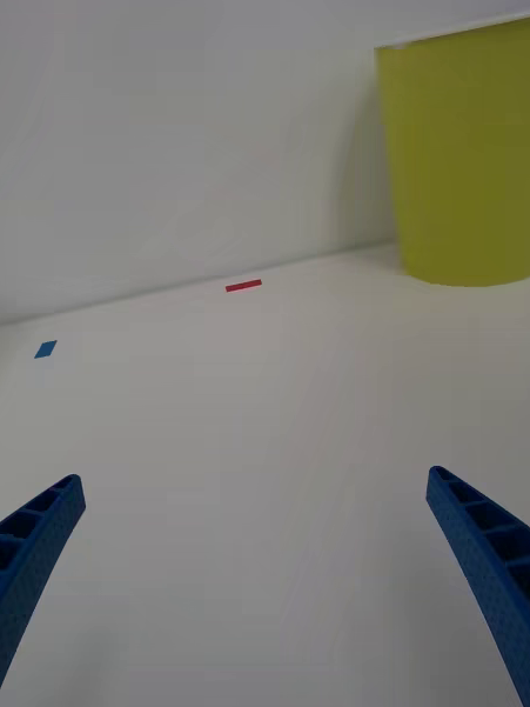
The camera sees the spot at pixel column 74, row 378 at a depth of 47.0 centimeters.
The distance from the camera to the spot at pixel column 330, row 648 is 21.1 centimeters.
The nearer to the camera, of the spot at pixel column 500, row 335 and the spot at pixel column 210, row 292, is the spot at pixel column 500, row 335.
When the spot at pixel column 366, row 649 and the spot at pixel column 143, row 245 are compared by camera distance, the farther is the spot at pixel column 143, row 245.
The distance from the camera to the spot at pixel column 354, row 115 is 52.8 centimeters.
